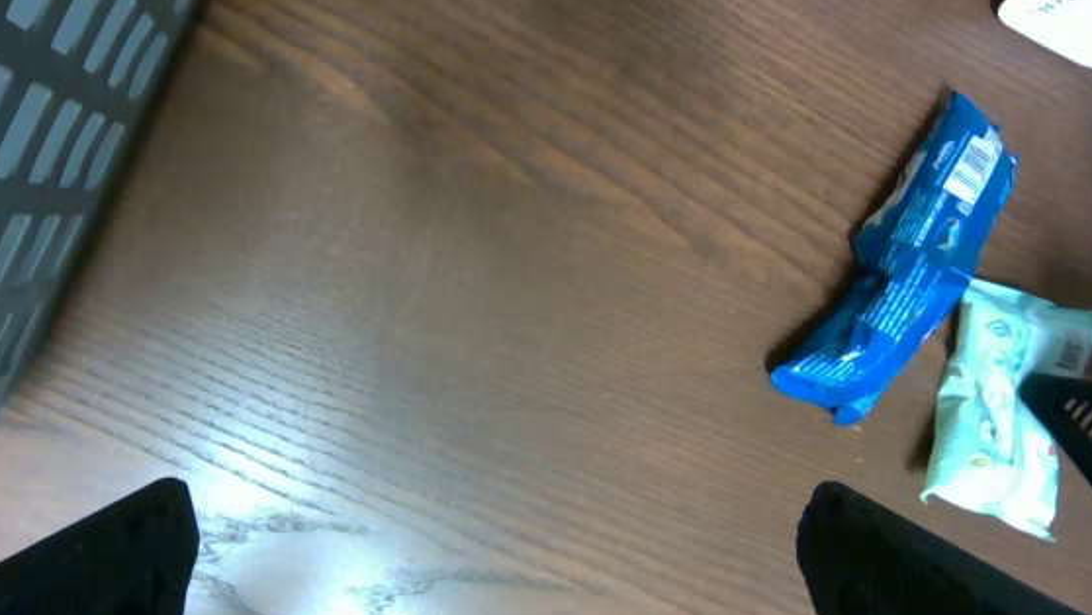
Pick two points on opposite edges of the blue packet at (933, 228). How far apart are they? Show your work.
Real span ≈ 16.0 cm
Endpoints: (818, 402), (997, 133)
Span in pixels = √((997 − 818)² + (402 − 133)²) = 323 px
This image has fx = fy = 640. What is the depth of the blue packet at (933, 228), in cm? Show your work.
Depth = focal length × real span ÷ span in pixels = 640 × 16.0 ÷ 323 = 31.7 cm
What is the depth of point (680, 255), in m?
0.319
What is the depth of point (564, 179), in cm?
30.5
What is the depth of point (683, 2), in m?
0.310
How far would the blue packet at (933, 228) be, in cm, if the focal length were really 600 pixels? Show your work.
Depth = focal length × real span ÷ span in pixels = 600 × 16.0 ÷ 323 = 29.7 cm
